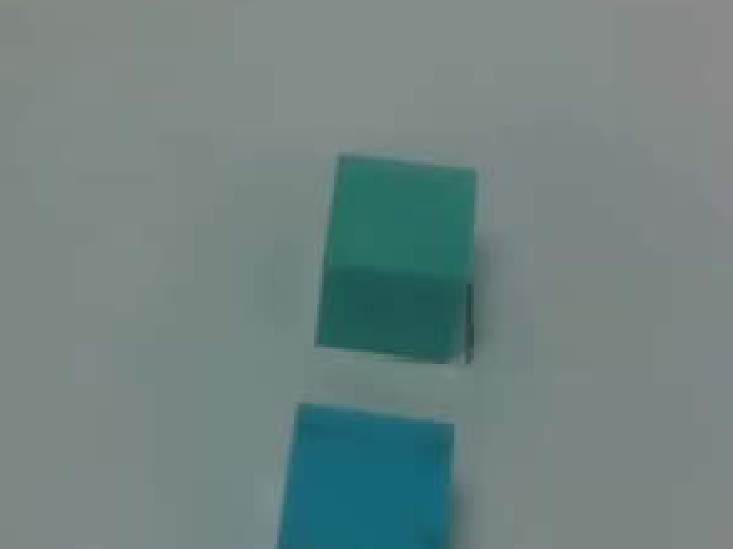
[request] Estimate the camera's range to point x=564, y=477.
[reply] 40.7 cm
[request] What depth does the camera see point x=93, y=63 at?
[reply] 49.2 cm
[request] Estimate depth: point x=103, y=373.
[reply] 41.5 cm
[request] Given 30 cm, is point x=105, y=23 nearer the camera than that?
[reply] nope
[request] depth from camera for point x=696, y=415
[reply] 42.4 cm
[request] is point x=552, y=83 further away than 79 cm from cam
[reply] nope
